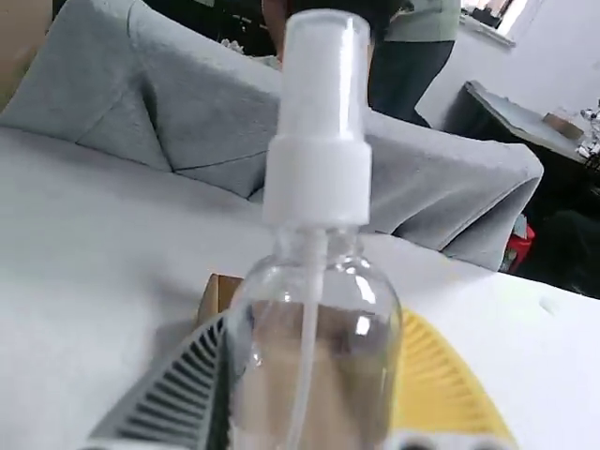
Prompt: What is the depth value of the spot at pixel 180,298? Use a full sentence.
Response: From the viewpoint of this photo, the spot at pixel 180,298 is 36.1 cm away.

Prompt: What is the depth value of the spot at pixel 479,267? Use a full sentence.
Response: From the viewpoint of this photo, the spot at pixel 479,267 is 58.5 cm away.

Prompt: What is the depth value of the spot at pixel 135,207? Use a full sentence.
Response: From the viewpoint of this photo, the spot at pixel 135,207 is 42.9 cm away.

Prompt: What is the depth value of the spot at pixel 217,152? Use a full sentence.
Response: From the viewpoint of this photo, the spot at pixel 217,152 is 45.9 cm away.

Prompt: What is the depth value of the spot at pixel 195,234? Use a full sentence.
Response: From the viewpoint of this photo, the spot at pixel 195,234 is 42.9 cm away.

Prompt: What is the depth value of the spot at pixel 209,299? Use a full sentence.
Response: From the viewpoint of this photo, the spot at pixel 209,299 is 31.5 cm away.

